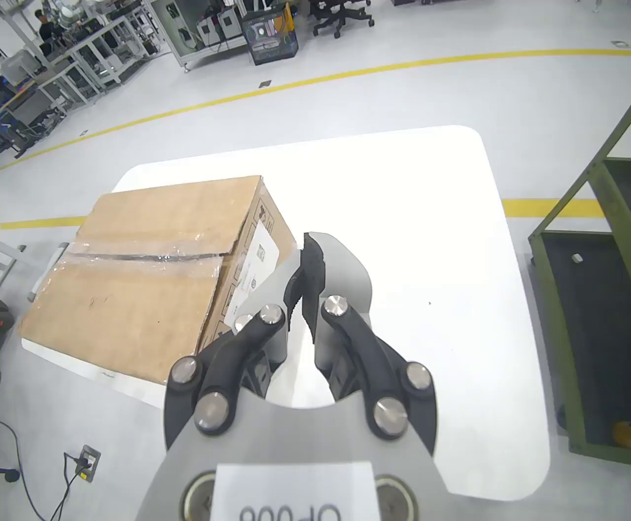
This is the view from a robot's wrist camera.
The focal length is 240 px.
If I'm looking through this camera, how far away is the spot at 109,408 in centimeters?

98.9 cm

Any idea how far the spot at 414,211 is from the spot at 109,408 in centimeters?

145.5 cm

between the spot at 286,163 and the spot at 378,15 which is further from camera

the spot at 378,15

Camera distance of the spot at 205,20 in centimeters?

264.3 cm

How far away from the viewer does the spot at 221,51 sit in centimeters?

312.6 cm

